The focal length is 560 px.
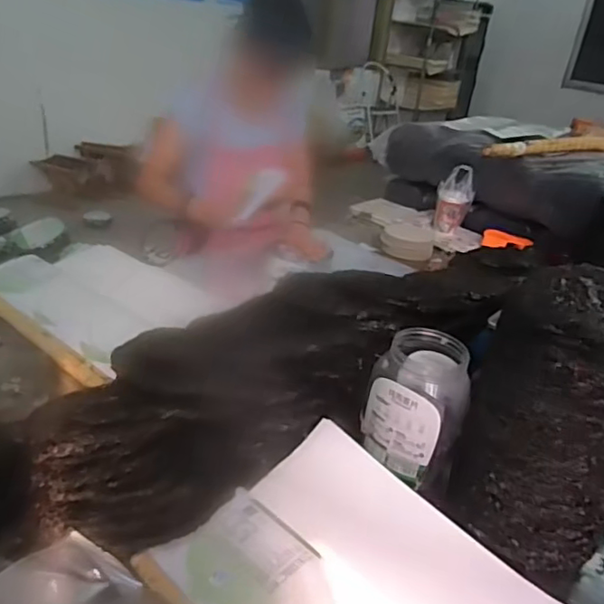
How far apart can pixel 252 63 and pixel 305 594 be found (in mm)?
1246

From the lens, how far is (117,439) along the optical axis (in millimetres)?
653

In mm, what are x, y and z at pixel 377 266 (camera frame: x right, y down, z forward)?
(225, -106, 1677)

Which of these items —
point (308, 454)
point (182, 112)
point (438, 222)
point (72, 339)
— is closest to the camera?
point (308, 454)

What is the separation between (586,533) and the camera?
27.82 inches

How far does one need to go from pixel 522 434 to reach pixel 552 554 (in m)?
0.187

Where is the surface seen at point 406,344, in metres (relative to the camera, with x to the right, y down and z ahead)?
(0.154, 0.062, 0.831)

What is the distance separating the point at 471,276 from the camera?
1.200m

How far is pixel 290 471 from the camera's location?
0.829m

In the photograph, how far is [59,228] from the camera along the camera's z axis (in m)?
1.804

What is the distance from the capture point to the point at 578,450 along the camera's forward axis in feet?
2.103

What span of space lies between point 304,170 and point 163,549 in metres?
1.087

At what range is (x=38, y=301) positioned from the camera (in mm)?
1093

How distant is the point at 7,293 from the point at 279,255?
0.601 meters

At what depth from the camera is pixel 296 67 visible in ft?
4.659

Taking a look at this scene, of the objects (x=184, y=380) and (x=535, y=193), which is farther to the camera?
(x=535, y=193)

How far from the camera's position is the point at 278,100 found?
145.5 centimetres

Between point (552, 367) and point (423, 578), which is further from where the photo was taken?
point (423, 578)

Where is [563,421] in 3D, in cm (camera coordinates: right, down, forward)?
(29.3, 13.4, 63.0)

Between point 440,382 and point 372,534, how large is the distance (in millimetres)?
233

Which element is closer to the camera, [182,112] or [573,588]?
[573,588]

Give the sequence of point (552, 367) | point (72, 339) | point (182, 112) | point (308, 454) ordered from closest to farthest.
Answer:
point (552, 367), point (308, 454), point (72, 339), point (182, 112)

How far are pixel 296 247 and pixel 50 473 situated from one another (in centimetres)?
85.2
